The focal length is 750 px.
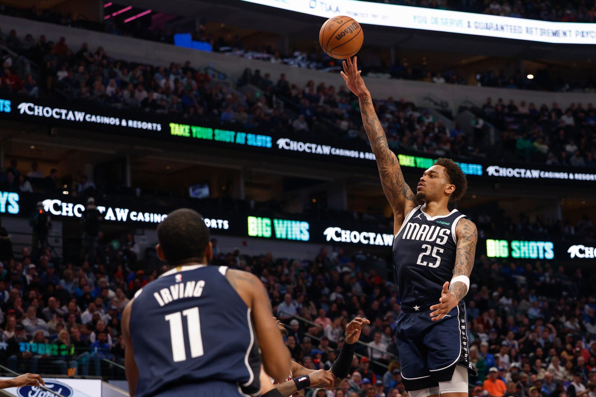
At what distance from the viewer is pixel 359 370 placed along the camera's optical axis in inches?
590

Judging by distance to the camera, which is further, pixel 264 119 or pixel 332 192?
pixel 332 192

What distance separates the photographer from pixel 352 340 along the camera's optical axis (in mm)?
4941

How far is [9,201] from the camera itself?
65.6 ft

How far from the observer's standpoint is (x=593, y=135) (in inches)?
1297

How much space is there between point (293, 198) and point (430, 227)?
26.5 m

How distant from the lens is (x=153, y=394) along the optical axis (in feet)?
10.1

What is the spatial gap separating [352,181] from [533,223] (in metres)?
7.75

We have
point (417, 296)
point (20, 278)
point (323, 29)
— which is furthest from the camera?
point (20, 278)

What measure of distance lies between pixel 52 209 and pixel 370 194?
17624 millimetres

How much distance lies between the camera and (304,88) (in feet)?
101

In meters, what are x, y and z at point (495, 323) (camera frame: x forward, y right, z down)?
(20.80, 5.45, 3.44)

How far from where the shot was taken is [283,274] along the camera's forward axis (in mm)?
20531

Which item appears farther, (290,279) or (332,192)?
(332,192)

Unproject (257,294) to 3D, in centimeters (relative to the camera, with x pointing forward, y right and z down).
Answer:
(322, -17, 41)

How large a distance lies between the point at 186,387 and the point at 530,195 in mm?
33575

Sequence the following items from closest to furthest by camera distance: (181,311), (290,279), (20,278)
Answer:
(181,311) → (20,278) → (290,279)

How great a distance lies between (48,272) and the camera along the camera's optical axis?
15484 millimetres

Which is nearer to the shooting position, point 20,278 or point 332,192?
point 20,278

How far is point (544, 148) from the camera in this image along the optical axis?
104 feet

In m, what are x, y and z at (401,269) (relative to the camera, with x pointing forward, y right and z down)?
(5.18, 0.71, 0.48)

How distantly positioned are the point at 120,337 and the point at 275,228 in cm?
1209

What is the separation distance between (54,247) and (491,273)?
14.2 metres
